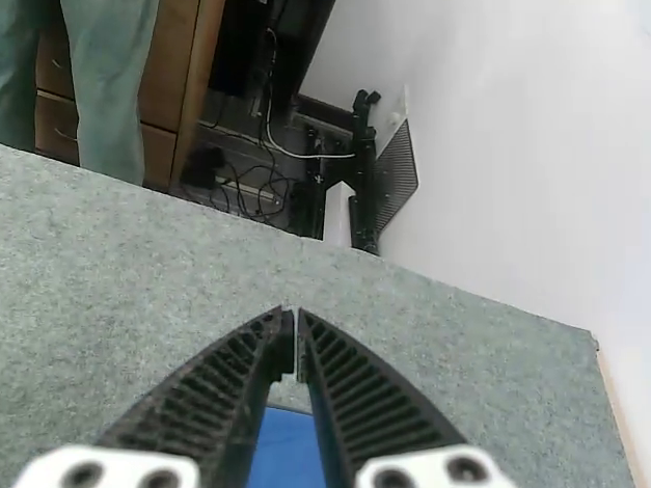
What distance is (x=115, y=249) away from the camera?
400mm

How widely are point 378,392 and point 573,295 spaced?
2.231ft

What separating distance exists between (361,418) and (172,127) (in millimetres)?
1338

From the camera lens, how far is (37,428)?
1.018ft

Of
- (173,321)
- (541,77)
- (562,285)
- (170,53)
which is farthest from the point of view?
(170,53)

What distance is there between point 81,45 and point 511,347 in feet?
3.069

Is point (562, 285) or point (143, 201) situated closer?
point (143, 201)

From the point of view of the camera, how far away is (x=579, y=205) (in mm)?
709

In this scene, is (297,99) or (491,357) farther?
(297,99)

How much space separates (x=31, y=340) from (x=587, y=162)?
0.735m

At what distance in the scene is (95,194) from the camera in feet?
1.383

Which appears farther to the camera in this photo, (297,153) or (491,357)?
(297,153)

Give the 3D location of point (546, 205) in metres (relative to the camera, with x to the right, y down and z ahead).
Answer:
(0.360, -0.063, 0.776)

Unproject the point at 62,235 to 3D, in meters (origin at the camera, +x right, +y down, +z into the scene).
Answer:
(-0.218, -0.007, 0.390)

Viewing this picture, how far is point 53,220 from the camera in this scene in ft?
1.294

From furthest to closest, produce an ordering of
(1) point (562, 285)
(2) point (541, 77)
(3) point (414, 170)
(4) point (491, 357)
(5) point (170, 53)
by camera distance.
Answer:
(3) point (414, 170) > (5) point (170, 53) > (2) point (541, 77) > (1) point (562, 285) > (4) point (491, 357)

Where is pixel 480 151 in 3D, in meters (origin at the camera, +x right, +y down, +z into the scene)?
(0.328, -0.197, 1.006)

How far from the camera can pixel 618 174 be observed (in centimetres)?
65.5

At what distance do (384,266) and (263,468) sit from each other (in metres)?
0.231

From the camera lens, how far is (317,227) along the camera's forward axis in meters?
1.556

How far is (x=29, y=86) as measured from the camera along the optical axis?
40.57 inches

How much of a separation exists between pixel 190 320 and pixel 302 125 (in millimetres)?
1486

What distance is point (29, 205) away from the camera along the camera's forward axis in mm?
395
